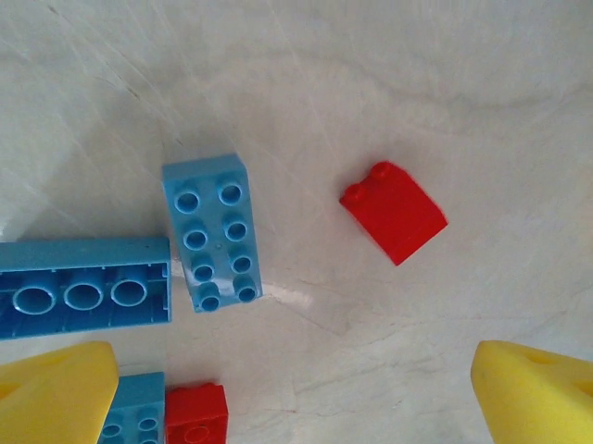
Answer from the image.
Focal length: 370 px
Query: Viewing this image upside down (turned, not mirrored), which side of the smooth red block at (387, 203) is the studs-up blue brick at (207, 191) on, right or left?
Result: right
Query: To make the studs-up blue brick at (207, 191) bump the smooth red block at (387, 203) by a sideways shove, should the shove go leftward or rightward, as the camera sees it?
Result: rightward
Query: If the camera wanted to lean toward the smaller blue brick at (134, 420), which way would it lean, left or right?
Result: left
